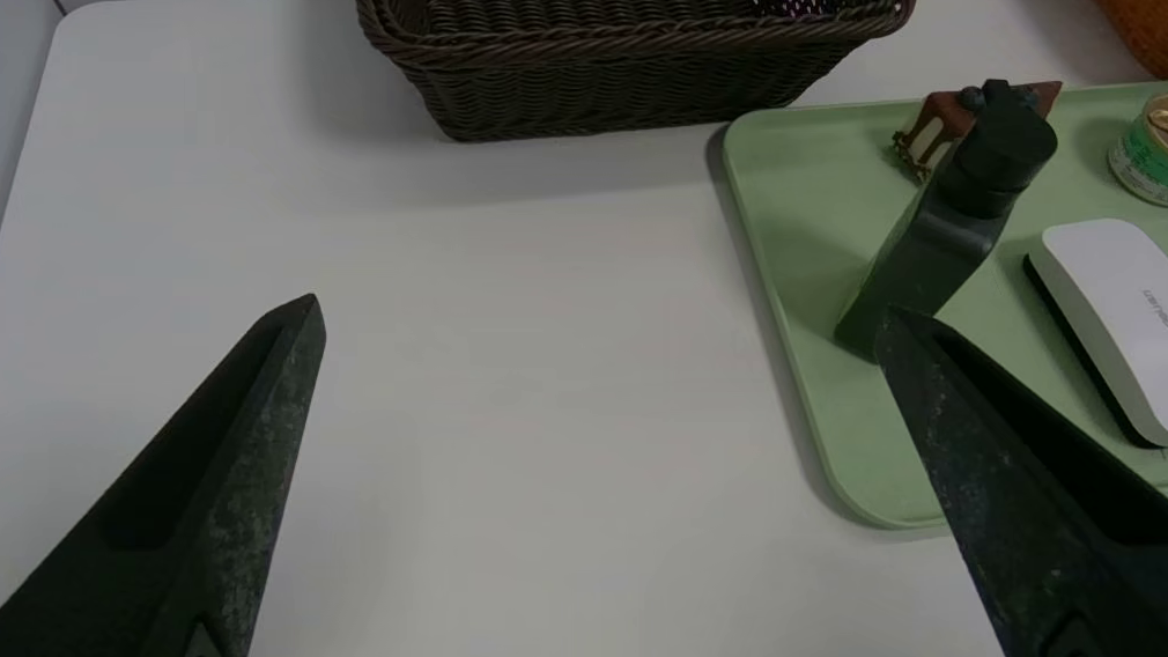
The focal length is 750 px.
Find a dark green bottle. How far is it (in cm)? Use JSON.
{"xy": [945, 234], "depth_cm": 31.0}
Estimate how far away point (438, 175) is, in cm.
45.3
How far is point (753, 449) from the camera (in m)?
0.37
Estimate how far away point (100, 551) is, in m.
0.07
